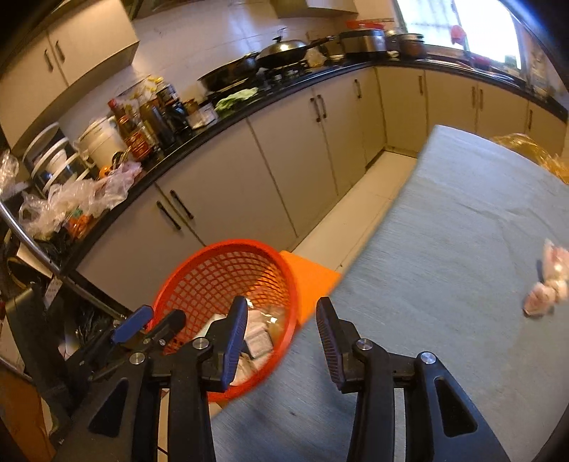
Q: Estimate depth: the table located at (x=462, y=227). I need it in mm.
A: 188 mm
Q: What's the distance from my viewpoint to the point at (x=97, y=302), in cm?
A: 54.6 cm
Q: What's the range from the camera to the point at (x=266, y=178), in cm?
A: 85.8 cm
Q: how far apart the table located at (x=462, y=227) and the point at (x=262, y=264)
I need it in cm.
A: 25.7 cm
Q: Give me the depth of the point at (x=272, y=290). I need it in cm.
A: 28.0 cm
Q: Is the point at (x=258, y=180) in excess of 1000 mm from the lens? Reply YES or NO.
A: NO
